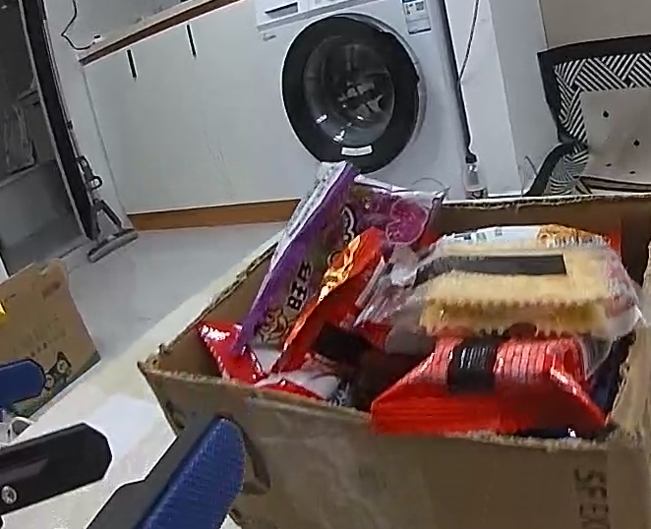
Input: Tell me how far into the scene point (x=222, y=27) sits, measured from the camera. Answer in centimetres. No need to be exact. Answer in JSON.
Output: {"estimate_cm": 221}
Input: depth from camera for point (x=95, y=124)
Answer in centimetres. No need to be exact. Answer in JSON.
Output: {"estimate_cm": 300}
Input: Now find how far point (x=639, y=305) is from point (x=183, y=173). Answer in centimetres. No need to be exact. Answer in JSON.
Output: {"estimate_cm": 270}
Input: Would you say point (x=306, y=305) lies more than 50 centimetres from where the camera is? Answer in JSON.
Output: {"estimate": false}
